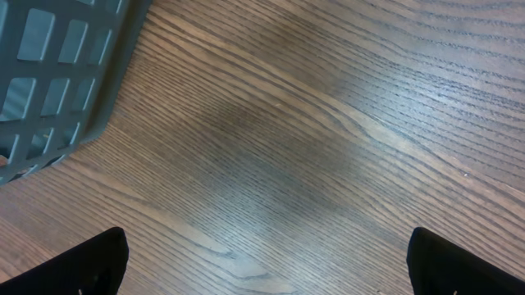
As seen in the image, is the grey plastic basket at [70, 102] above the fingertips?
yes

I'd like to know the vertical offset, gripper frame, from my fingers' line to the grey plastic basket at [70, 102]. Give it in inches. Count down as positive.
-0.8

